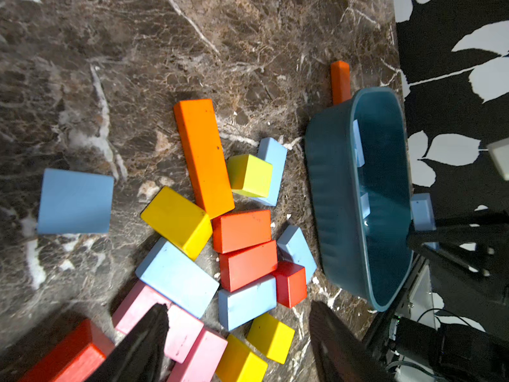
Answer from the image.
[request] Is the light-blue cube at column 76, row 194 to the gripper's left or to its right?
A) left B) right
[reply] A
[request] From the end effector's own viewpoint, up or down to point at the orange bar at column 194, row 113?
A) down B) up
[reply] B
[request] Along the tool's up/down axis, how far is the light-blue cube at column 76, row 194 from the gripper's pointing line?
A) down 4 centimeters B) up 4 centimeters
[reply] B
[request] How far should the end effector advance along its axis to be level with the light-blue cube at column 76, row 194?
A) 5 centimeters B) 3 centimeters
[reply] B
[request] I need to line up with the orange bar at column 194, row 113. How far sideways?
A) right 3 centimeters B) left 3 centimeters
[reply] B
